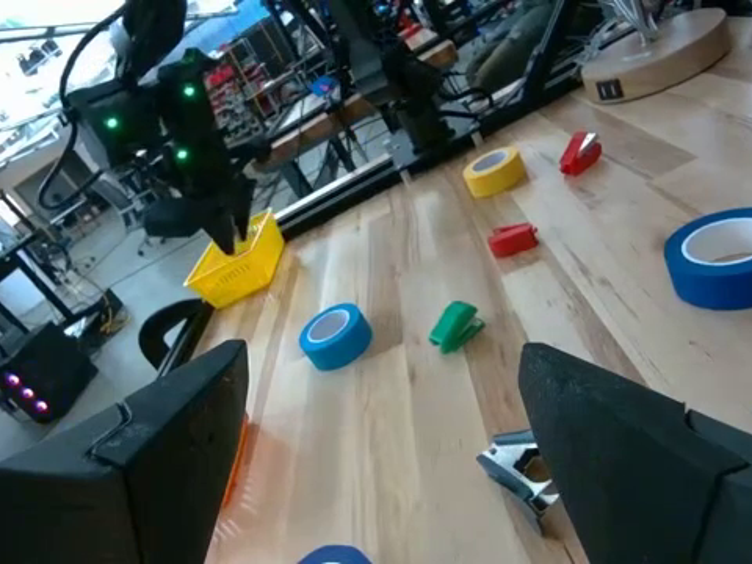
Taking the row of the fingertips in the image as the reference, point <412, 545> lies below it.
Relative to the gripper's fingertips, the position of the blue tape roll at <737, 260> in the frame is higher.
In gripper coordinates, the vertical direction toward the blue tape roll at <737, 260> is down.
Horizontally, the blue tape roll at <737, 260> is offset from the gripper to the right.
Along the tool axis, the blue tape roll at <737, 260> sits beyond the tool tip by 165mm.
